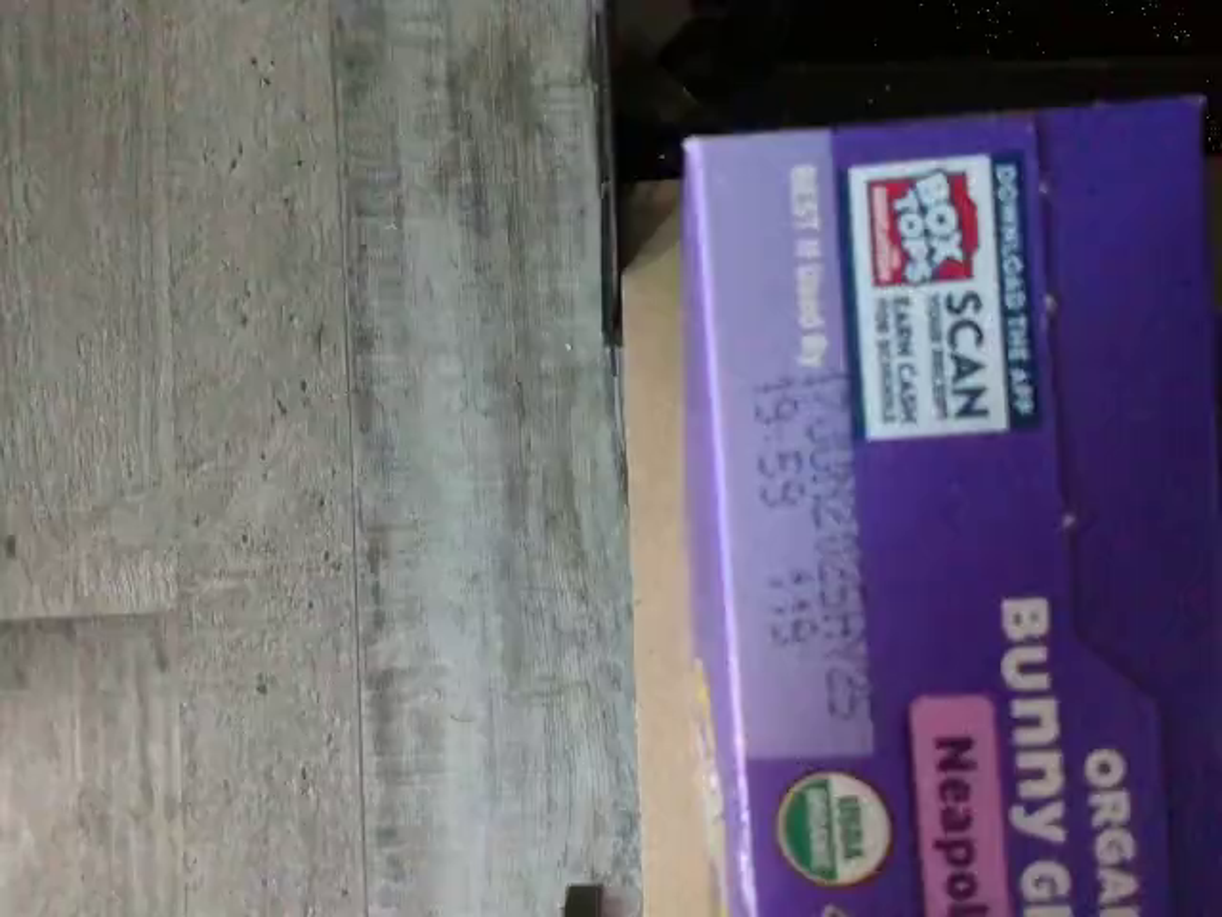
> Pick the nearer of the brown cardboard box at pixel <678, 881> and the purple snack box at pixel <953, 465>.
The purple snack box.
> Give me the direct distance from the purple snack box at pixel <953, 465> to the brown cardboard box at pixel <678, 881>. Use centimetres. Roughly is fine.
Approx. 23 cm.
